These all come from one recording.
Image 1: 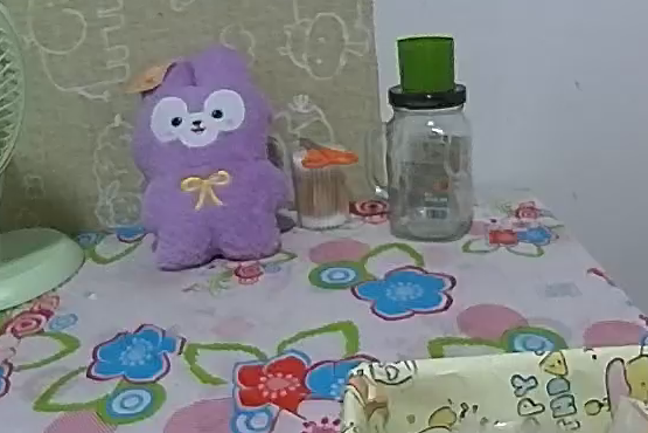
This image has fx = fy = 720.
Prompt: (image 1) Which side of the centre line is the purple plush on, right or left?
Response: left

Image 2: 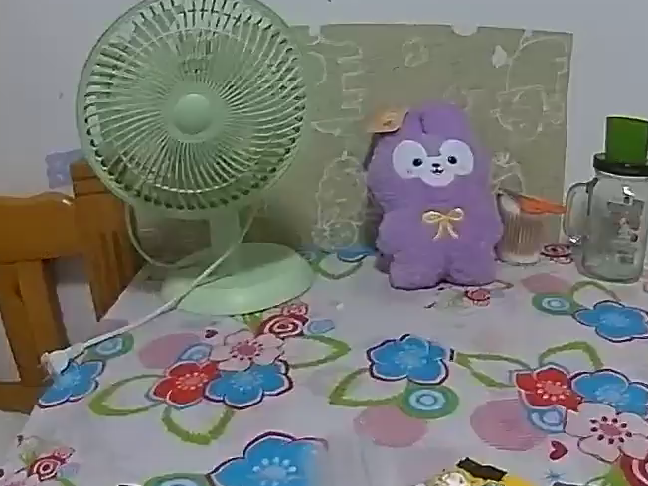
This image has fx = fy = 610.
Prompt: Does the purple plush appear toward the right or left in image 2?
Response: right

